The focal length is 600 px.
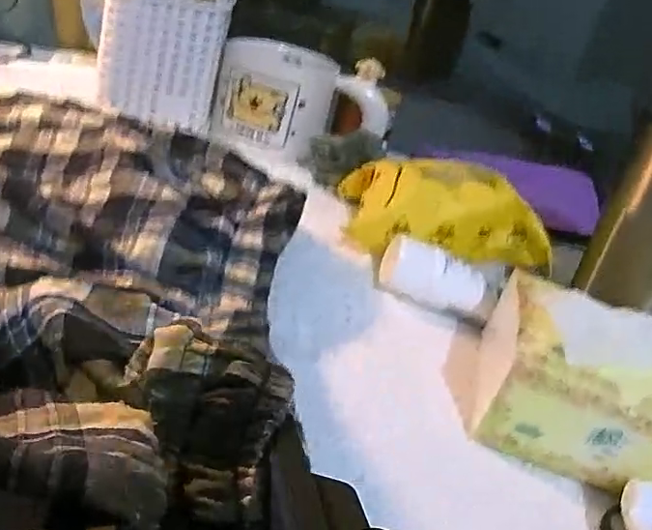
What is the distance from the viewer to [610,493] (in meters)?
0.254

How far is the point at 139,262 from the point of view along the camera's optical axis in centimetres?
26.0

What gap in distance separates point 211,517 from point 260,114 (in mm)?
390

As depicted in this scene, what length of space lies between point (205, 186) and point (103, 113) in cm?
11.3

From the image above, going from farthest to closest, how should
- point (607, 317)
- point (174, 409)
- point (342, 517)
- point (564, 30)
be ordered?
point (564, 30) > point (607, 317) > point (174, 409) > point (342, 517)

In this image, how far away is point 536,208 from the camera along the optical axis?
19.83 inches

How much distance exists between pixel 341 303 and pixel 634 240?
175 mm

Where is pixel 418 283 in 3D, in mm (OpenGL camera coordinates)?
(53, -10, -337)

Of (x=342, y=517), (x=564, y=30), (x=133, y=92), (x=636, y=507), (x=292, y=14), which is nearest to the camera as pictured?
(x=342, y=517)

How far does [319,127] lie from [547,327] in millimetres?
282

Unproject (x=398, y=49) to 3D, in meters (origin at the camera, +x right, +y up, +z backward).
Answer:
(0.108, 0.291, -0.779)

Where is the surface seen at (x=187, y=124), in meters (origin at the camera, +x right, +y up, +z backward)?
(-0.107, 0.112, -0.456)

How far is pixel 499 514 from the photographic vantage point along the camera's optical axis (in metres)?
0.231

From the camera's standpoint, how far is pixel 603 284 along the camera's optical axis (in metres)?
0.330

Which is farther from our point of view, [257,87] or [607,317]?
[257,87]

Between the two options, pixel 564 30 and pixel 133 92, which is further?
pixel 564 30

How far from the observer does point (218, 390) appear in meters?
0.118

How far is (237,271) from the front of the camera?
28.3cm

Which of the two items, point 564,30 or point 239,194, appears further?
point 564,30

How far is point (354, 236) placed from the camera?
375 mm

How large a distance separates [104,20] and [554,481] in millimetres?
427

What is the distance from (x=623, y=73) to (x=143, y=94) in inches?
28.59

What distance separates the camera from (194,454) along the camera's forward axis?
113mm
